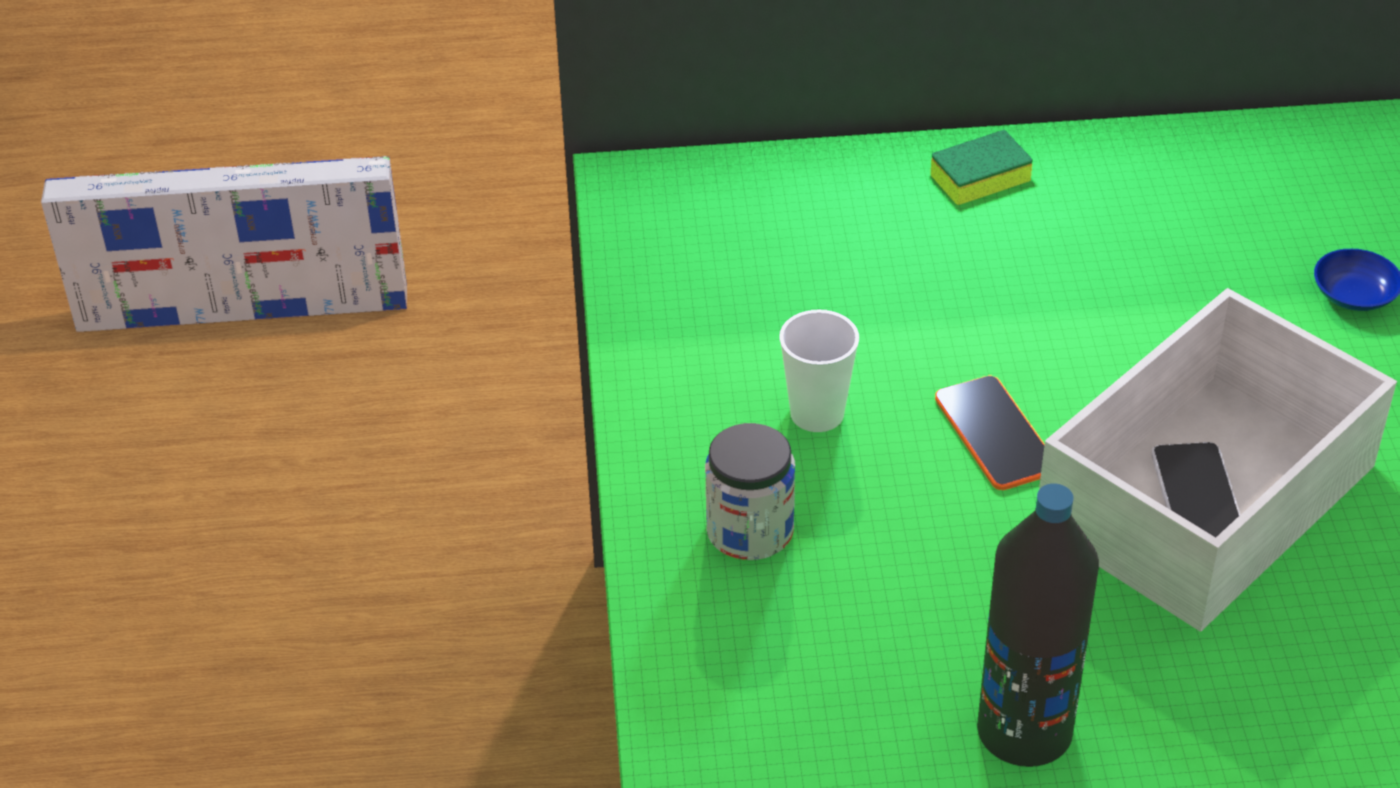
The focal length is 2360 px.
Query: What's the distance from my viewpoint to the bottle @ [1037, 633]?
Result: Roughly 2.01 m from the viewpoint.
Query: Is the jar @ [750, 491] nearer than 5.4 m to the camera or not?
Result: yes
Query: How much distance separates the camera from the sponge @ [981, 167]?
Result: Close to 2.70 m.
